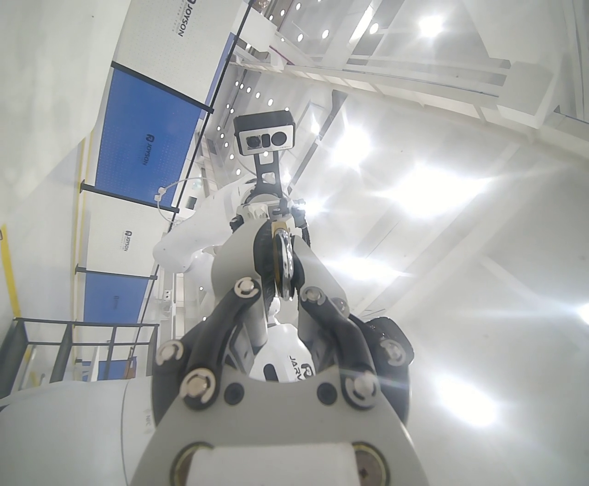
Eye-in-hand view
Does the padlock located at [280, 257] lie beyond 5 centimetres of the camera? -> yes
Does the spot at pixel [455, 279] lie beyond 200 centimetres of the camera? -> yes
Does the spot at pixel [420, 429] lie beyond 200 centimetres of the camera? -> yes
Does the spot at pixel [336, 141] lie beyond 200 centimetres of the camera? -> yes
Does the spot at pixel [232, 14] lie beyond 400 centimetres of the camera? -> no
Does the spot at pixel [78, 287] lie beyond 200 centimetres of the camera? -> yes
